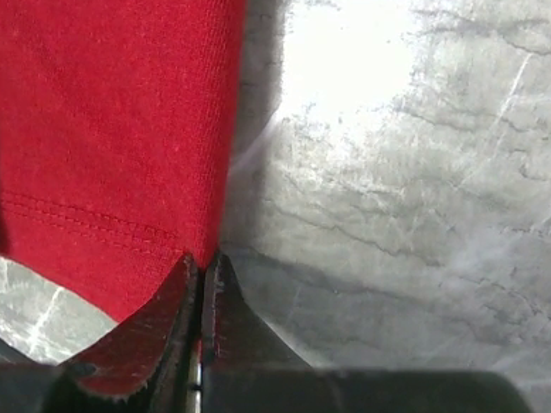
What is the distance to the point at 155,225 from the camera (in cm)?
15.0

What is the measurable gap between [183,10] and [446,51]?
5.5cm

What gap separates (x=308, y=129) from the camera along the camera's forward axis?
12.4cm

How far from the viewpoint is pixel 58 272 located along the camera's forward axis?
0.581 feet

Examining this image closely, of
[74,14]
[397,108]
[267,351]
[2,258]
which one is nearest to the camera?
[267,351]

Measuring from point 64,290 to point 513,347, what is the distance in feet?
0.460

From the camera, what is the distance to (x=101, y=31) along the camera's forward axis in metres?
0.133

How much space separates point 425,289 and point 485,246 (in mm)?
17

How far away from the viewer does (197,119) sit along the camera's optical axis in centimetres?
12.7

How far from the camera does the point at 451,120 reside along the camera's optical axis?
110mm

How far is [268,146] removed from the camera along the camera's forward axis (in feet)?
0.427

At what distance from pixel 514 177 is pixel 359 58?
3.7 centimetres

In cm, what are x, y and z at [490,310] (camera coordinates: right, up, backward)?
(4.5, -2.2, -12.1)

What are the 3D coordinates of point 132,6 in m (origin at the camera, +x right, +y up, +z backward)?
(-0.033, 0.047, -0.126)

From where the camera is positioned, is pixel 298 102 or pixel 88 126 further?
pixel 88 126

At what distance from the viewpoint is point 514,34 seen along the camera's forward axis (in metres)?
0.099

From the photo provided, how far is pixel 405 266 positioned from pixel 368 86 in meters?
0.040

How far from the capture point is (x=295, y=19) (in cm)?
11.6

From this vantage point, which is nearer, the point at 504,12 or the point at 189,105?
the point at 504,12

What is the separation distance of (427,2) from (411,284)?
2.35 inches

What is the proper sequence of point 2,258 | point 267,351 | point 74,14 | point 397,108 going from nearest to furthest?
point 267,351 < point 397,108 < point 74,14 < point 2,258

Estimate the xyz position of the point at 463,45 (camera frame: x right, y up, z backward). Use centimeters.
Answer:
(3.4, 2.9, -10.4)

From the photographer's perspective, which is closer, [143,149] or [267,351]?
[267,351]
